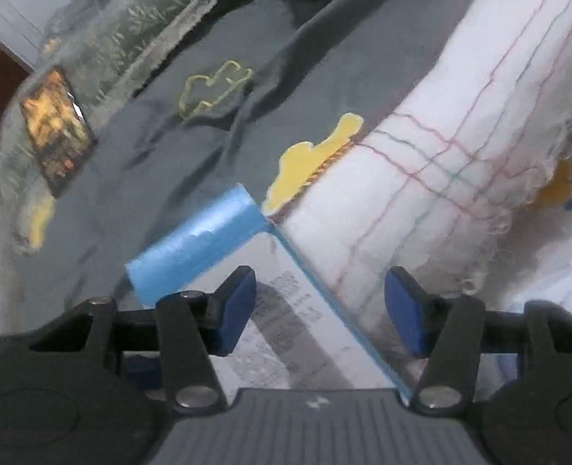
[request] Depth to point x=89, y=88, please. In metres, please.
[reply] 0.435
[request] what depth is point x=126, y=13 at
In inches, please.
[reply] 17.2
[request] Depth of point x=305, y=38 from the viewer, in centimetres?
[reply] 27.4
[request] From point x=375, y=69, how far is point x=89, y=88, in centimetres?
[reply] 35.9
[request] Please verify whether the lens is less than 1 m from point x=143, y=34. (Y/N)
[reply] Y
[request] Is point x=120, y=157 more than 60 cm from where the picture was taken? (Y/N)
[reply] N
